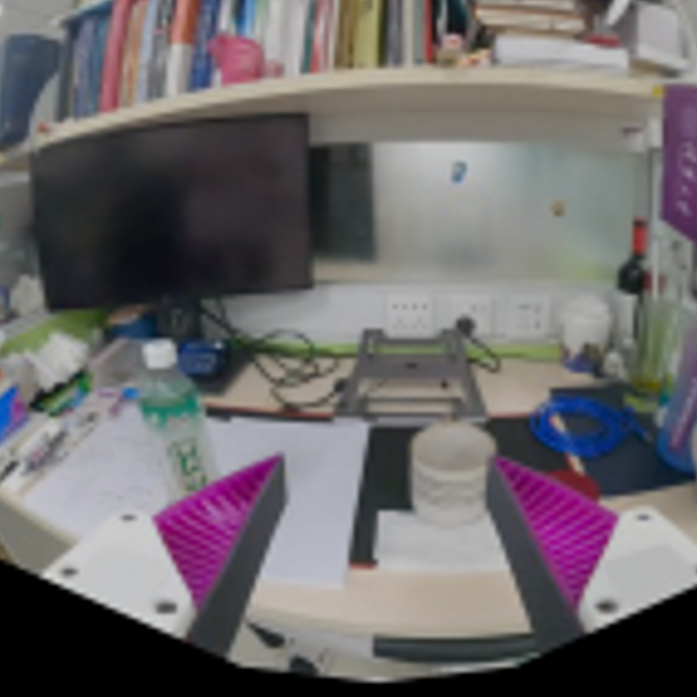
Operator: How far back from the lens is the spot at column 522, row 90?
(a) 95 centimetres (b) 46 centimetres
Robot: (b)
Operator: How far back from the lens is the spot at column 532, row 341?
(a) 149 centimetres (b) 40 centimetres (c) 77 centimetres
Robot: (c)
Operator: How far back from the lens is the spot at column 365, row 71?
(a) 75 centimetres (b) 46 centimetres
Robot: (b)
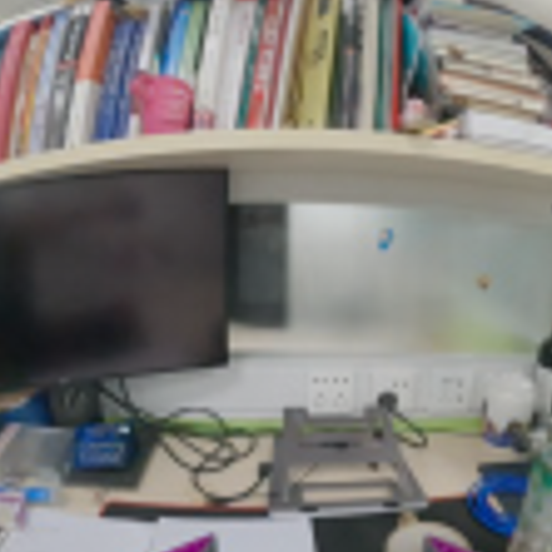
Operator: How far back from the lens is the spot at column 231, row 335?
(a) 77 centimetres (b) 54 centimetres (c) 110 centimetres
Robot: (a)
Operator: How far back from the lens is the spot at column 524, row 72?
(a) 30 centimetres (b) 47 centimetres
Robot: (b)
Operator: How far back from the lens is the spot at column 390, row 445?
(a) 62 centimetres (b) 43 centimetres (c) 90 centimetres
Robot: (a)
